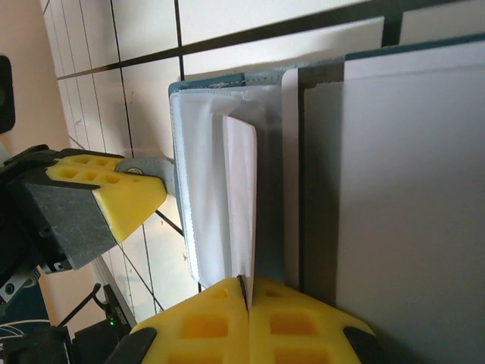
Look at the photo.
(1) Which is nearest the camera out of point (373,158) and point (246,94)?
Solution: point (373,158)
(2) At what distance from the camera does the thin pale credit card at (241,204) appear?
Solution: 8.1 centimetres
(3) How far back from the lens is point (21,48)?
Solution: 53.9 centimetres
(4) Kindly provide the distance between the thin pale credit card at (241,204) and point (369,275).
Solution: 3.7 centimetres
(5) Depth reading at point (43,123)?
Solution: 58.2 centimetres
(6) Could you work out the distance between point (169,62) and point (373,158)?
Solution: 11.7 centimetres
(7) Is the camera more than 3 centimetres away from point (482,221)?
Solution: yes
(8) please estimate depth for point (369,275)
Solution: 7.5 centimetres
